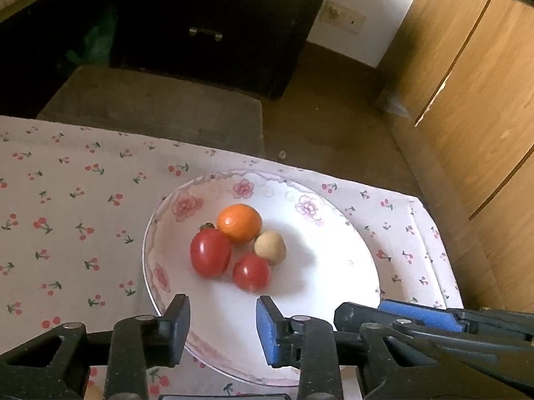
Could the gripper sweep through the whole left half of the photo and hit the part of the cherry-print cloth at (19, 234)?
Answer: yes
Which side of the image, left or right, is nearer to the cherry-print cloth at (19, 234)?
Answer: left
